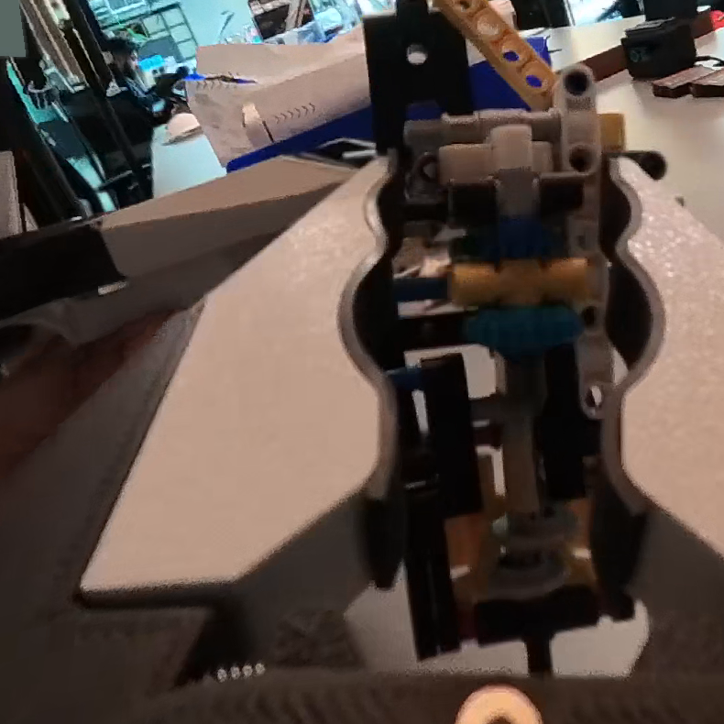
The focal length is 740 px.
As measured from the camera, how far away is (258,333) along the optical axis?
0.09 m

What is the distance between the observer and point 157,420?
8.6cm

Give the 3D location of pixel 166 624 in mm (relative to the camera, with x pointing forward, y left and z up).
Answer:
(69, 15, -20)

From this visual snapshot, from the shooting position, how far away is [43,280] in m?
0.19

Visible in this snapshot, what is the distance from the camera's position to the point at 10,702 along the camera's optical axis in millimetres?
67

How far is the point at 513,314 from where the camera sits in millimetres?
135

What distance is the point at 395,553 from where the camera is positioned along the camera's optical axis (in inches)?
3.28

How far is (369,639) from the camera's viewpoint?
247 millimetres

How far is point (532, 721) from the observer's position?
0.06 m

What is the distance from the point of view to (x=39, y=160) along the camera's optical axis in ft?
3.37
